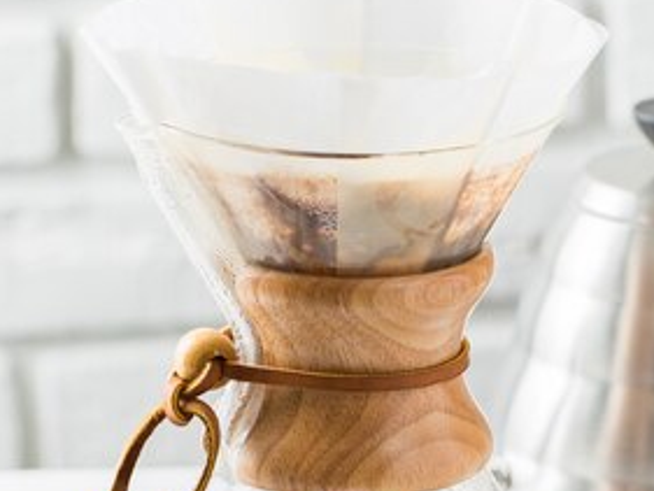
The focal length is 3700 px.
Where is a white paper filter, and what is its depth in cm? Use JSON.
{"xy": [343, 108], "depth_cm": 112.2}
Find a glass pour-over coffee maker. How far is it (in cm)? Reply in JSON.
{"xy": [340, 368], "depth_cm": 116.5}
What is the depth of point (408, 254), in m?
1.159
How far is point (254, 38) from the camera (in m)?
1.236
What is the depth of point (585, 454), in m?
1.359
